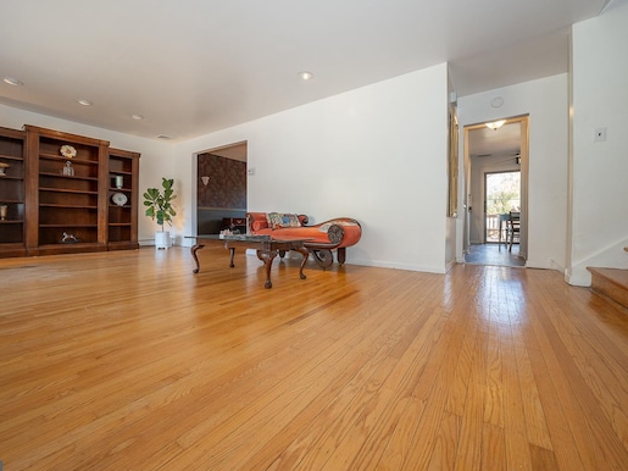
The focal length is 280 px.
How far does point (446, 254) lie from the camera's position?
3.52 meters

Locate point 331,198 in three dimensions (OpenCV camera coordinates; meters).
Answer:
(0.25, -0.57, 4.12)

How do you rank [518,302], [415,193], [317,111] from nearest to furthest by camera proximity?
[518,302], [415,193], [317,111]

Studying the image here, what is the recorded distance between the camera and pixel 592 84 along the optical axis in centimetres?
258

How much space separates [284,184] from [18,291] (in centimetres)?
334

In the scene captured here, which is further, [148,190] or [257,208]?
[148,190]

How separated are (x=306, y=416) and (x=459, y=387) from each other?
55 cm

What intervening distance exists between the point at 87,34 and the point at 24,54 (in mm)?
1016

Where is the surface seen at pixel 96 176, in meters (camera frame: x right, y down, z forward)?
(-4.30, -1.18, 5.33)

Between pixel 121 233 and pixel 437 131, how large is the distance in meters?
6.32

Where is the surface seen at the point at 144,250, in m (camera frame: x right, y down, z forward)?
(-3.42, 0.30, 5.48)

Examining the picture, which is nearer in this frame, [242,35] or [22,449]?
[22,449]

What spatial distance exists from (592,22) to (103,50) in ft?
16.1

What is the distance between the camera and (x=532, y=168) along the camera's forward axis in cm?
368

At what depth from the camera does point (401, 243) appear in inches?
140

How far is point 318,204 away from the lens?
4.25 m

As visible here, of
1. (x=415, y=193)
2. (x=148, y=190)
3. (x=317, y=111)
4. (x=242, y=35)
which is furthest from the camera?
(x=148, y=190)

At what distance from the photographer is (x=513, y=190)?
27.9 ft

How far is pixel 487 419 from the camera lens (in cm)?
82

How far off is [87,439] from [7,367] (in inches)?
27.4

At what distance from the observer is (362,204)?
3836 mm

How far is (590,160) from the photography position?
2.60 m

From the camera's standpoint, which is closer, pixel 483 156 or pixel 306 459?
pixel 306 459
